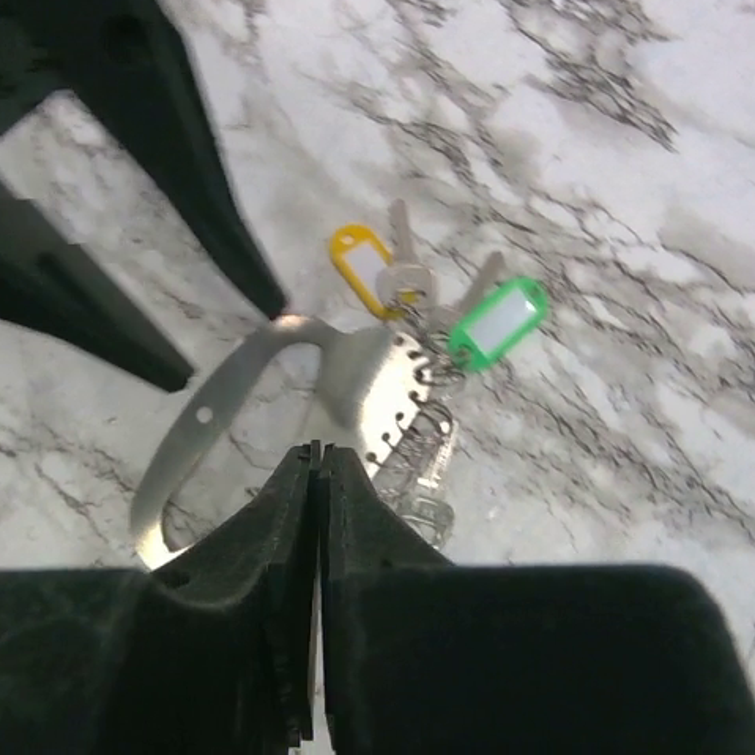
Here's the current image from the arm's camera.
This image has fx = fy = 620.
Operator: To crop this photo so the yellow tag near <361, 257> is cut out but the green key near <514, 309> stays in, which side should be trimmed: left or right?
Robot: left
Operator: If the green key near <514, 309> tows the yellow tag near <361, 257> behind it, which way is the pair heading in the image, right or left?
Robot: right
